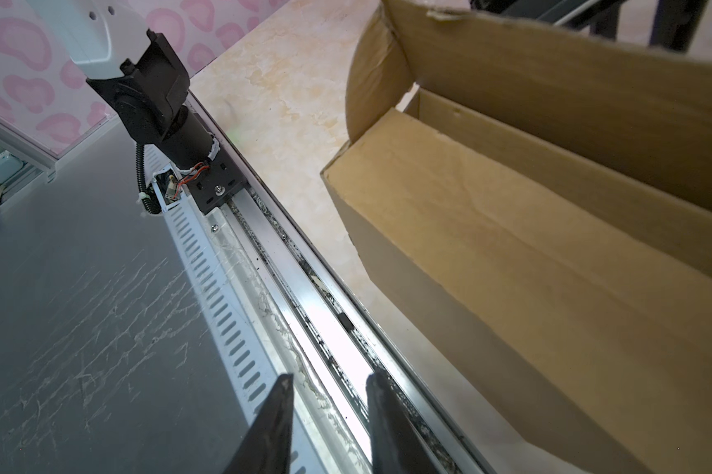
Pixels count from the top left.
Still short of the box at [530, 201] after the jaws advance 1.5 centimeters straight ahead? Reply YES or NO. YES
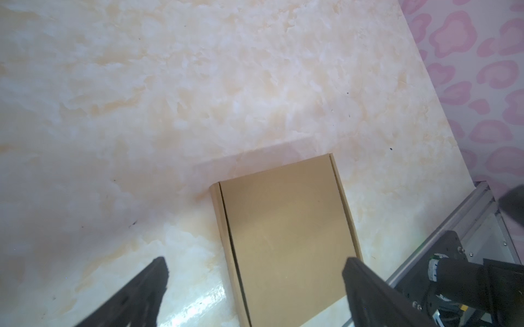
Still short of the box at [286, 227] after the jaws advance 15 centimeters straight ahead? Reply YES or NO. NO
